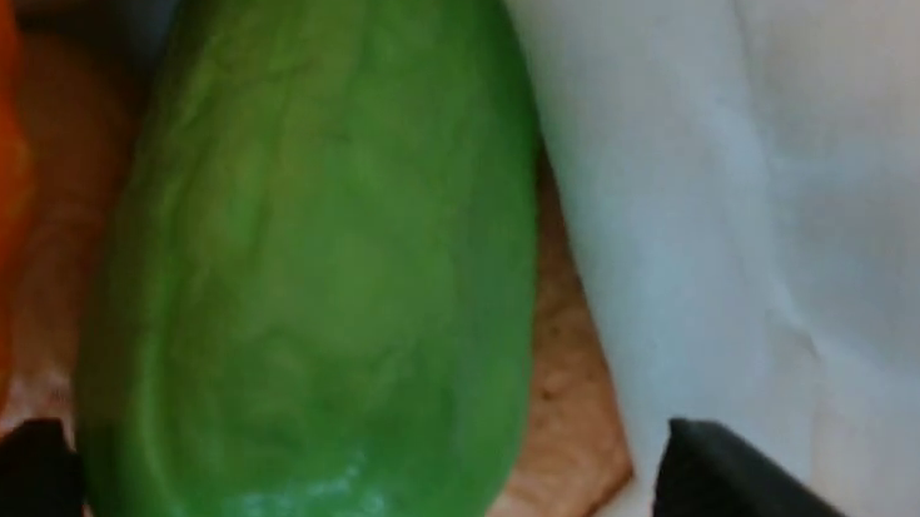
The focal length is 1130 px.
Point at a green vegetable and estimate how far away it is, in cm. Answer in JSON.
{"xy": [308, 329], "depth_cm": 10.6}
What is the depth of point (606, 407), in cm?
15.3
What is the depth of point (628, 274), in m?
0.134
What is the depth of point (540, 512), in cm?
15.9
